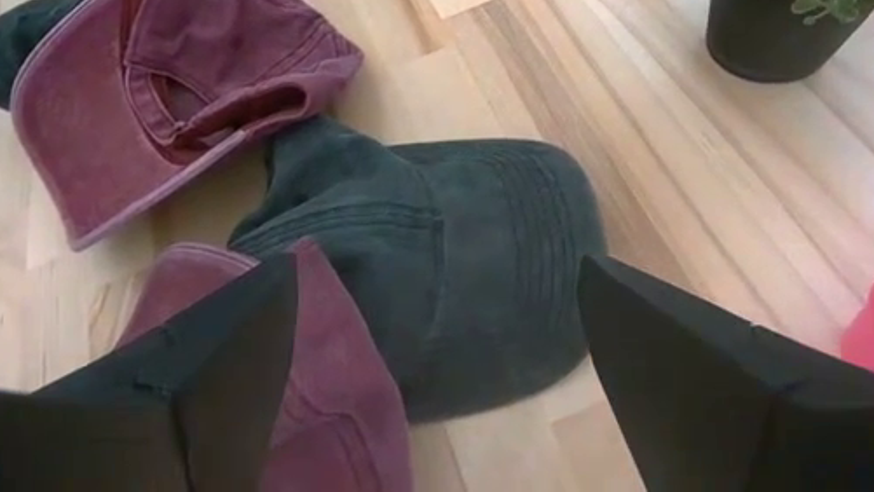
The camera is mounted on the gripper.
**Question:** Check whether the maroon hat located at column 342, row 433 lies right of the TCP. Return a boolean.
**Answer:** False

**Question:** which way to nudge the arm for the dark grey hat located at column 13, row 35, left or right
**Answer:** Left, judging by the image.

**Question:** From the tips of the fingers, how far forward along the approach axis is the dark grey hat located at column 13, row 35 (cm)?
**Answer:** About 31.2 centimeters.

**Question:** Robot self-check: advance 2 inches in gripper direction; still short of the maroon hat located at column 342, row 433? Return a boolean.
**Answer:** True

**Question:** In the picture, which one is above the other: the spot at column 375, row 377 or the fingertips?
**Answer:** The fingertips appear above the spot at column 375, row 377 in the picture.

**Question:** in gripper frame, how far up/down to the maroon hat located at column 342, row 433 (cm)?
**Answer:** Move the gripper 12.4 centimeters down.

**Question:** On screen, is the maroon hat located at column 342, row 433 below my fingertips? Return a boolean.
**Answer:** True.

